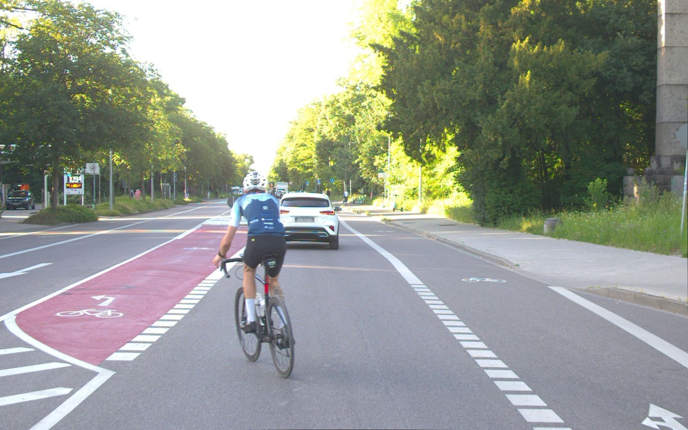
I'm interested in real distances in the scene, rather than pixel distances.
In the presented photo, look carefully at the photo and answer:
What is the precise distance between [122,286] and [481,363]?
334 inches

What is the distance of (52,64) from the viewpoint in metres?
59.1

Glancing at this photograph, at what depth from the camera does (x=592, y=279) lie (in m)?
22.7

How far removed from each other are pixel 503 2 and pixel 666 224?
1930 cm

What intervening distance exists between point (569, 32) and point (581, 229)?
1216 cm

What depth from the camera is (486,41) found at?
46.8 meters

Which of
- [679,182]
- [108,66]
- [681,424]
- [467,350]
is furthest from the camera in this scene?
[108,66]

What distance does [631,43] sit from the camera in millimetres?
46150

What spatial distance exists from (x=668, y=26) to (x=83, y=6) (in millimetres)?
28070

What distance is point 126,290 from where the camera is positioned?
1816 centimetres

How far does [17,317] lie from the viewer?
560 inches

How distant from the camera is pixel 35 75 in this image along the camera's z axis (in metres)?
59.2

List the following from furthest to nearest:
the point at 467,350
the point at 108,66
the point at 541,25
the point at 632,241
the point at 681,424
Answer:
the point at 108,66, the point at 541,25, the point at 632,241, the point at 467,350, the point at 681,424

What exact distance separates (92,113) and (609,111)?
26.2m

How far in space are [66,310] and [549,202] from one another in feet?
113

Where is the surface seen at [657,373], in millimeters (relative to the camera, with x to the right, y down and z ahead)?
(2820, 1448, 10981)

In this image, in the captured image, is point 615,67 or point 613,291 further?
point 615,67

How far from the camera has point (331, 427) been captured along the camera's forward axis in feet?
26.8

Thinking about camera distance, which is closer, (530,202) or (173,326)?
(173,326)

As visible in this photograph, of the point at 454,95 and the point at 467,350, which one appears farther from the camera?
the point at 454,95

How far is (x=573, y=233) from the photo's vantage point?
37.8 m

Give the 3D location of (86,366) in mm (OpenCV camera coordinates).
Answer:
(-2214, 1342, 10634)

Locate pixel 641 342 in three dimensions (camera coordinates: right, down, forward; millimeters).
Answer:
(3293, 1434, 13496)
